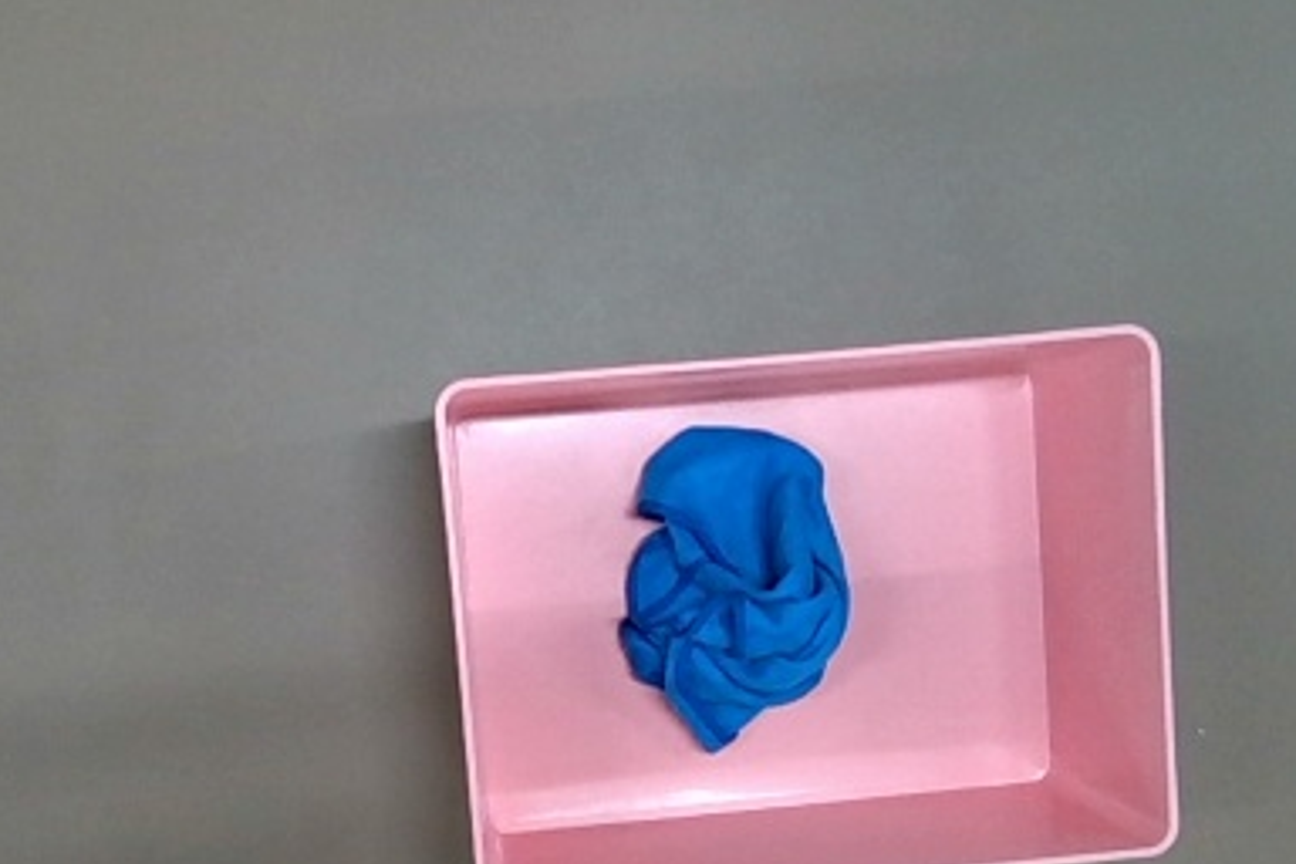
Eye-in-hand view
est. length of the blue cloth: 15.7 cm
dist the blue cloth located at column 737, row 582 to the pink bin located at column 983, row 730: 16.6 cm
breadth of the blue cloth: 10.8 cm
